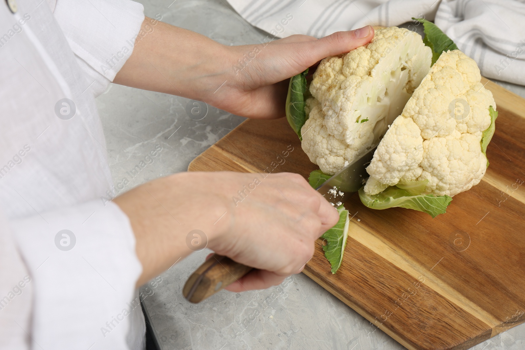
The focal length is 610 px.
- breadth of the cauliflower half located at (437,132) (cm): 16.6
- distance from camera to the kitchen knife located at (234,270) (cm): 45.5
